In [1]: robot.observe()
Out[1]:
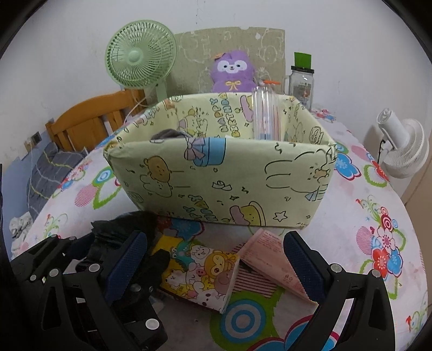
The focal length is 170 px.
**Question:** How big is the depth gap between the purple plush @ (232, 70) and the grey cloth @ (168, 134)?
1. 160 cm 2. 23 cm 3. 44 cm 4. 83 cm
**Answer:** 2.

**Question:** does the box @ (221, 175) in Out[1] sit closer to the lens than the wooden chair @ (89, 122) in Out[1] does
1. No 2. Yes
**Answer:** 2.

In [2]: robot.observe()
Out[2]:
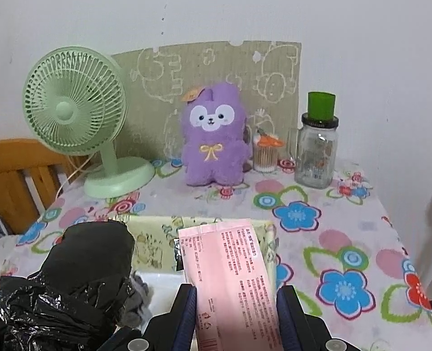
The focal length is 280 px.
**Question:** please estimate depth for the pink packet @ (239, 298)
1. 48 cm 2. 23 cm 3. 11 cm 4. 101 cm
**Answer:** 3.

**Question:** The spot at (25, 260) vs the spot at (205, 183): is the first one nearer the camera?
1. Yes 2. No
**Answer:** 1.

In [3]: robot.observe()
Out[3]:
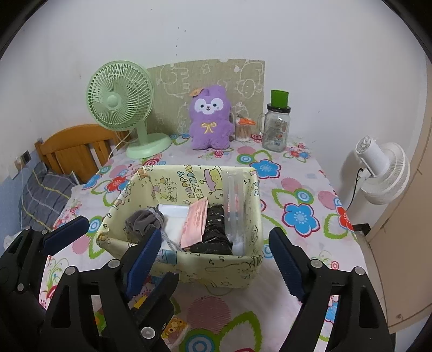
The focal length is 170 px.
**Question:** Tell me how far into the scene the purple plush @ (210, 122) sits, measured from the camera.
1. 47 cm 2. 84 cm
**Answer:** 1.

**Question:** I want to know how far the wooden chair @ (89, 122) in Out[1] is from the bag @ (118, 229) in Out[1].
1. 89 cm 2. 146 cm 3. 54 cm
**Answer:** 1.

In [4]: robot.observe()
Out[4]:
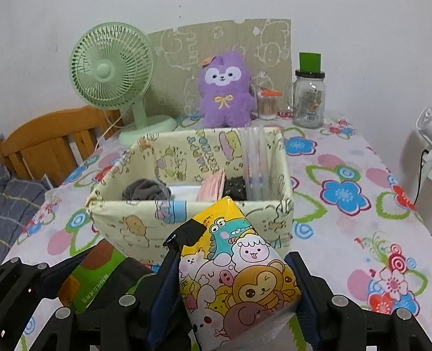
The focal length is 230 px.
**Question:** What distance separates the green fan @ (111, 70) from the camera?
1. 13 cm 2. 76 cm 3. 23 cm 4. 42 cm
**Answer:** 4.

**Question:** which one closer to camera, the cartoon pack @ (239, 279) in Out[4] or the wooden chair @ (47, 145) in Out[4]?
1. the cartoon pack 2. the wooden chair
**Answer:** 1.

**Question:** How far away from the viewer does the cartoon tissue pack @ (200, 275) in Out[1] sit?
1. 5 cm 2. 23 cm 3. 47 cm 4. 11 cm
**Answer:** 4.

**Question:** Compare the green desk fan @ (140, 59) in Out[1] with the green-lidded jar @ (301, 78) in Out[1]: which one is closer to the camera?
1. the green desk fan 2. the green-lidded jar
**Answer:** 1.

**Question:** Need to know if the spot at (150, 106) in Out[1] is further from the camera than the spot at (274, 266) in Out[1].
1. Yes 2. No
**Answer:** 1.

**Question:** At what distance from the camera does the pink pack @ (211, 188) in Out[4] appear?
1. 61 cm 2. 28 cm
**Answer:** 2.

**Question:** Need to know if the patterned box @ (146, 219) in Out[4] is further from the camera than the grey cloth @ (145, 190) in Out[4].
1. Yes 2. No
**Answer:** 2.

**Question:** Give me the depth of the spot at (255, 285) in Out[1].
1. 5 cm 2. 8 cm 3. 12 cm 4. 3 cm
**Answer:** 3.

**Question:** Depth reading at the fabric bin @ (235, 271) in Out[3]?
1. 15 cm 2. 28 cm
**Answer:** 1.

